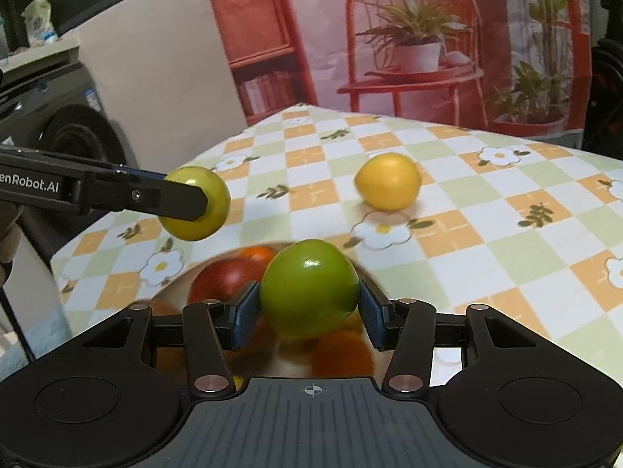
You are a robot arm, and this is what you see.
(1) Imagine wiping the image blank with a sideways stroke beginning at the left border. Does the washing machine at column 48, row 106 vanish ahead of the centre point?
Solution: yes
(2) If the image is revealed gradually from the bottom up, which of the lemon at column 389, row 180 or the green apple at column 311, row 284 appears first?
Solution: the green apple
